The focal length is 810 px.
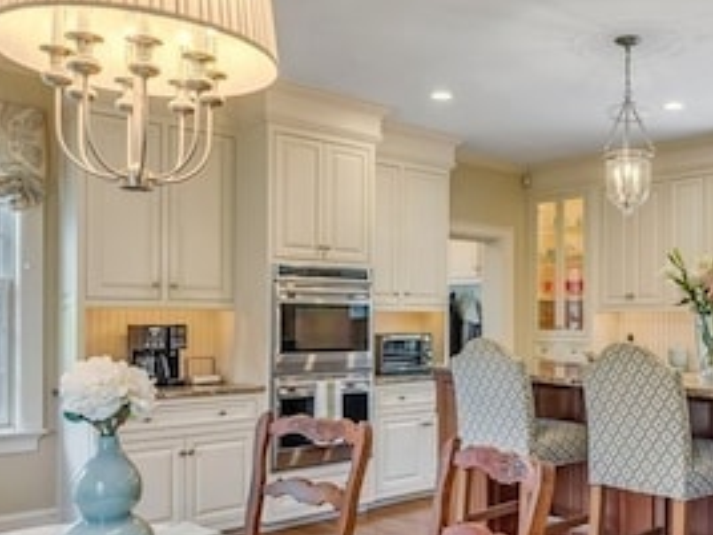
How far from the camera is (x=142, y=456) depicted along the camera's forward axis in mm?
4582

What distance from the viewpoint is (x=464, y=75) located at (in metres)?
4.69

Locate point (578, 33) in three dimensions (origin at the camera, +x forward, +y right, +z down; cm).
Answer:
(389, 110, -114)

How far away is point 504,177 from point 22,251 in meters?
3.90

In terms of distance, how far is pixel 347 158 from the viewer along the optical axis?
17.9 feet

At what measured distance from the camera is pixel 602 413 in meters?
2.99

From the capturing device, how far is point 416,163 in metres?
6.07

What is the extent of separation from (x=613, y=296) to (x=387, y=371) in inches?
78.5

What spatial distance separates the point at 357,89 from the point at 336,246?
1000 mm

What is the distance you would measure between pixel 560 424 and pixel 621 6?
74.8 inches

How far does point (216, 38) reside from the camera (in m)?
2.18

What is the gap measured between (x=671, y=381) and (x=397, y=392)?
308cm

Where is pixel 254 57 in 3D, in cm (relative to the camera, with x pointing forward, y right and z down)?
(216, -24, -52)

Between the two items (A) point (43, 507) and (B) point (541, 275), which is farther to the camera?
(B) point (541, 275)

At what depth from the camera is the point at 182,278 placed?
16.6 ft

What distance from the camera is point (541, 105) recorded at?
5.18 meters

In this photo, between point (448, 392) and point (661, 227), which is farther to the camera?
point (661, 227)

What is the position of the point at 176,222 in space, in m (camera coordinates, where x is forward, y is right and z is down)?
(5.07, -1.00, -0.25)

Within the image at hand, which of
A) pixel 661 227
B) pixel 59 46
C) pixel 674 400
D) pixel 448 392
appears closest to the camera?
pixel 59 46

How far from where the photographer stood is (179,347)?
5.24 meters

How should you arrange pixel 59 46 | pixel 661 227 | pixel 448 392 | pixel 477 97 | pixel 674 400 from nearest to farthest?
1. pixel 59 46
2. pixel 674 400
3. pixel 448 392
4. pixel 477 97
5. pixel 661 227

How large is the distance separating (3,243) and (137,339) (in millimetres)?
849

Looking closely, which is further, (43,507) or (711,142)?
(711,142)
